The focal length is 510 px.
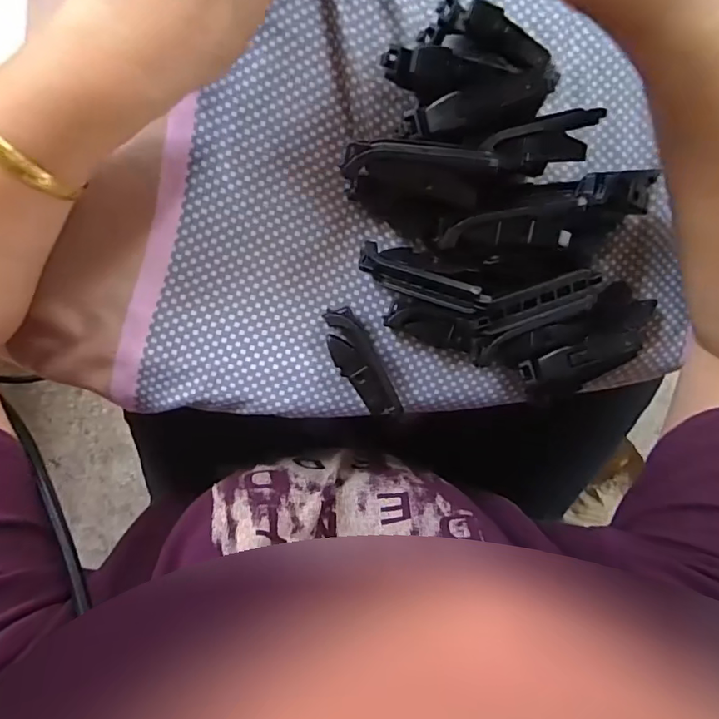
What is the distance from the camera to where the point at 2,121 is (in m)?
0.204

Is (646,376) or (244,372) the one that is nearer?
(244,372)

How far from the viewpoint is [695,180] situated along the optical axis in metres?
0.243

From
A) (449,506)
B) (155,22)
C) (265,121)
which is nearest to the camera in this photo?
(155,22)

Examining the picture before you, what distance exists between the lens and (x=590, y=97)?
290mm

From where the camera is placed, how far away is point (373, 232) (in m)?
0.288

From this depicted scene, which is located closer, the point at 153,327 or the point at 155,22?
the point at 155,22

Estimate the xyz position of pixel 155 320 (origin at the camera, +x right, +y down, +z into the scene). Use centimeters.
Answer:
(-11.2, -2.1, 27.8)

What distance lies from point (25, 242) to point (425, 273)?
7.53 inches

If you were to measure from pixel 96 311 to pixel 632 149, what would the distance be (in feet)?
1.038

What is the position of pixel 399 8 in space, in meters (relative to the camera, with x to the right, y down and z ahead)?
(0.021, -0.185, 0.269)

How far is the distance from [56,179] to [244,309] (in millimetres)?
105

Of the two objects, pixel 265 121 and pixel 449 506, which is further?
pixel 449 506

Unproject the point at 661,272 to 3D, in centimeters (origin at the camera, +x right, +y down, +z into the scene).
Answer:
(18.0, -5.2, 30.5)

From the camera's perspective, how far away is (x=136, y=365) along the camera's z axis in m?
0.283

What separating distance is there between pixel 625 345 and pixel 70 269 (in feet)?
0.971

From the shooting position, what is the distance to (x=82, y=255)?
0.272 metres

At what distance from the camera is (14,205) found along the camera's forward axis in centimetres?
21.9

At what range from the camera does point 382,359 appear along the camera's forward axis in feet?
0.977

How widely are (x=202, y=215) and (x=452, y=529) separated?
22.6 cm

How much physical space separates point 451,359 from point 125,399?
7.53 inches

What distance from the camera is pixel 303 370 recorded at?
0.292m

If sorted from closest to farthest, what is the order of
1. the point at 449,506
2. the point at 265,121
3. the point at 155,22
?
the point at 155,22, the point at 265,121, the point at 449,506
